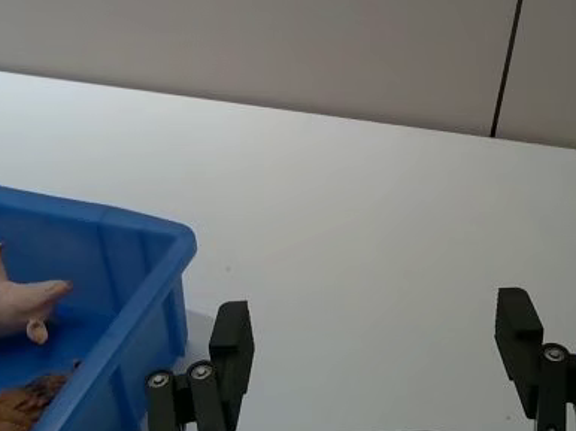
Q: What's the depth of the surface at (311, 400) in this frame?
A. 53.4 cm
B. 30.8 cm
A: B. 30.8 cm
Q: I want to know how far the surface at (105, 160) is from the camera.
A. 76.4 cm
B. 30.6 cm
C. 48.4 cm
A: C. 48.4 cm
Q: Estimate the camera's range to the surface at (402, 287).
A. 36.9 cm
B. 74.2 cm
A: A. 36.9 cm
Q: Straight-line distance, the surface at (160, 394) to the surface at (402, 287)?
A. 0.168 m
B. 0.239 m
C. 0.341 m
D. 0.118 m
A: B. 0.239 m
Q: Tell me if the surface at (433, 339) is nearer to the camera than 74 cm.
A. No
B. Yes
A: B. Yes
